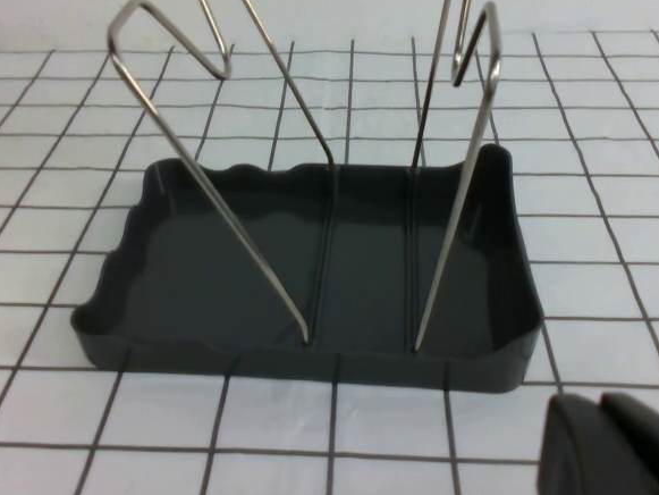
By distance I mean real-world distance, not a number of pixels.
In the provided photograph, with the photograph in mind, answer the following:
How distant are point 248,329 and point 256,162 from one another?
0.473ft

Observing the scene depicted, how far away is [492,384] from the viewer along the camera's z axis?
30.6 centimetres

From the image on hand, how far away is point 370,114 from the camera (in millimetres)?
486

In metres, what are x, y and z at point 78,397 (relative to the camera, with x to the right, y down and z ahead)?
(-0.112, 0.067, 0.308)

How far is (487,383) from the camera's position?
1.004ft

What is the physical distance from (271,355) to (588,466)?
22.1cm

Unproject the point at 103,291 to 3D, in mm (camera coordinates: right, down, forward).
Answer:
(-113, 22, 344)

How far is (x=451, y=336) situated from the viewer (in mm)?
333

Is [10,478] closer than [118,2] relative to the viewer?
Yes

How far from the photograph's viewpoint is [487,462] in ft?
0.938

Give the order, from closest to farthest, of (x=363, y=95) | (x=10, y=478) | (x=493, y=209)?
1. (x=10, y=478)
2. (x=493, y=209)
3. (x=363, y=95)

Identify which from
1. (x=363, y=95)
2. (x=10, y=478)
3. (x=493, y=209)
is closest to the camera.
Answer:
(x=10, y=478)

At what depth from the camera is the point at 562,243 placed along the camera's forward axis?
0.387 meters

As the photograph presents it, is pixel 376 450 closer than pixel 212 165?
Yes

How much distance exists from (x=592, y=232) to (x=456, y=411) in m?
0.153

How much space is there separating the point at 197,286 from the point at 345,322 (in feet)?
0.266

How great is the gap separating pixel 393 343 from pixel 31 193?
0.243 metres

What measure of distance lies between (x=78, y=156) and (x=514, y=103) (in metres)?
0.301

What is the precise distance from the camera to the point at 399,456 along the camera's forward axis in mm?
287

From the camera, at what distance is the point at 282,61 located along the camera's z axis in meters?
0.541

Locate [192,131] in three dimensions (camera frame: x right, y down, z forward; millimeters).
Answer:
(-94, -80, 472)

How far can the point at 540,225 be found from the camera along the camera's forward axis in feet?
1.307

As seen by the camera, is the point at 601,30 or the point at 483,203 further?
the point at 601,30
